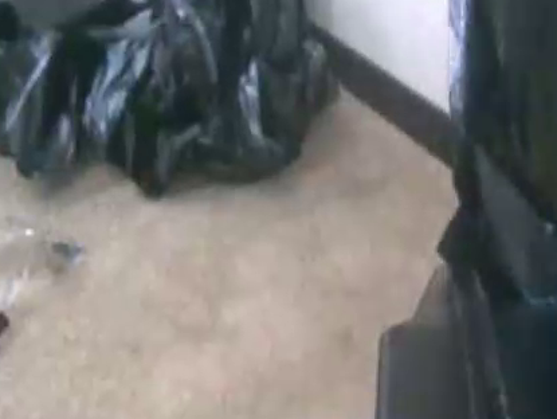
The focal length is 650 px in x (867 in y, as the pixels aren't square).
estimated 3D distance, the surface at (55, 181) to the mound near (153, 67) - 6 in
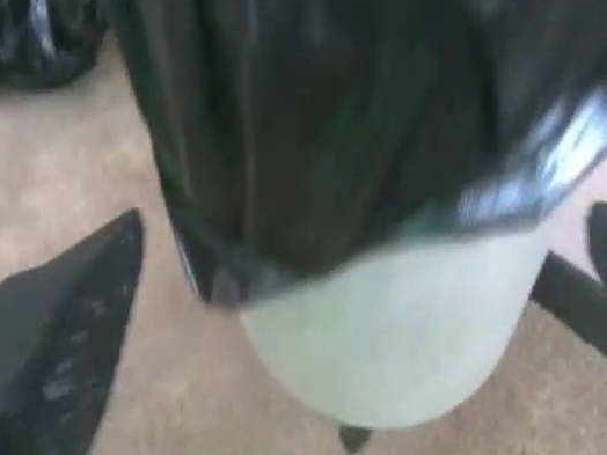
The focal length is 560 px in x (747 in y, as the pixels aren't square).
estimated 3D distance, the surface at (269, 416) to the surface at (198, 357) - 3 in
